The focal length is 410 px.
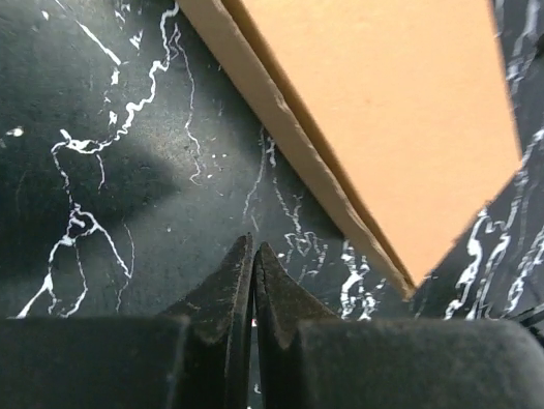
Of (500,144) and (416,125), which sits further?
(500,144)

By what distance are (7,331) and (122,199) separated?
0.445 feet

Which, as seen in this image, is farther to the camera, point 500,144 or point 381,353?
point 500,144

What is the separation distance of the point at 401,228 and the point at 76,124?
0.14m

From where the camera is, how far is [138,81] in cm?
14.8

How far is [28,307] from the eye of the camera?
6.18 inches

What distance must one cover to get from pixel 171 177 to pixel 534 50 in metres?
0.27

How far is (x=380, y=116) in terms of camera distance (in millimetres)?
151

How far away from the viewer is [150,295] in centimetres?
18.6

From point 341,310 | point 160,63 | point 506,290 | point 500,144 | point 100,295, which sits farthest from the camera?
point 506,290

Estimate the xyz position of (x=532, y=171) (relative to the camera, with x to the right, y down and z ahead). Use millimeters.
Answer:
(218, -28, 344)

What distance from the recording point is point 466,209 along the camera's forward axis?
20.6cm

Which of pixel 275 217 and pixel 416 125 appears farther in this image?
pixel 275 217

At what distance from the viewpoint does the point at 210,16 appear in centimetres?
12.6

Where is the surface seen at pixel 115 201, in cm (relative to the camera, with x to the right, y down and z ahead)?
(-6.3, -0.1, 16.0)

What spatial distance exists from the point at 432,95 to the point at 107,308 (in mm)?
163

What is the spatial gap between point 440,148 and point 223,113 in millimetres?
95

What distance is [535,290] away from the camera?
448 millimetres

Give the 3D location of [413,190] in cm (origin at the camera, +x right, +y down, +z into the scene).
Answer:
(6.1, -0.6, 17.8)

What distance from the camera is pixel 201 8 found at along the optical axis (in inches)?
5.02

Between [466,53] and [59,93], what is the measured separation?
15.7 centimetres

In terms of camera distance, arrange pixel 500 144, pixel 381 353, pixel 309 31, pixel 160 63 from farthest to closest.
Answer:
1. pixel 500 144
2. pixel 160 63
3. pixel 309 31
4. pixel 381 353

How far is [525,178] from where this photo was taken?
13.47 inches
